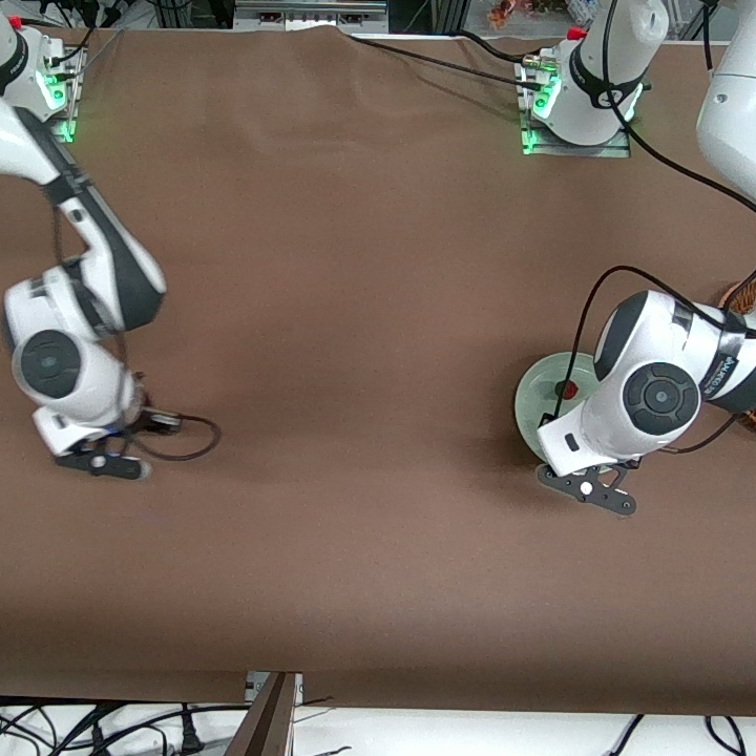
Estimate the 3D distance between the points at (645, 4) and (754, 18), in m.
0.43
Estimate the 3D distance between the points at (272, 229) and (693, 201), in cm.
74.9
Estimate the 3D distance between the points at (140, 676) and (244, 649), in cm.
15.0
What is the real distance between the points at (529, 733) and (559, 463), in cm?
42.0
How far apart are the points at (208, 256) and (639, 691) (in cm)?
93.3
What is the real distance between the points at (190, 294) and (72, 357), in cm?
48.7
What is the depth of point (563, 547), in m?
1.02
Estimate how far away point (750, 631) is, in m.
0.99
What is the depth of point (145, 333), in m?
1.14
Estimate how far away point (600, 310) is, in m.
1.15
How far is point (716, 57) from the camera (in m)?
1.31
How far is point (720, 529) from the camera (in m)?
1.03
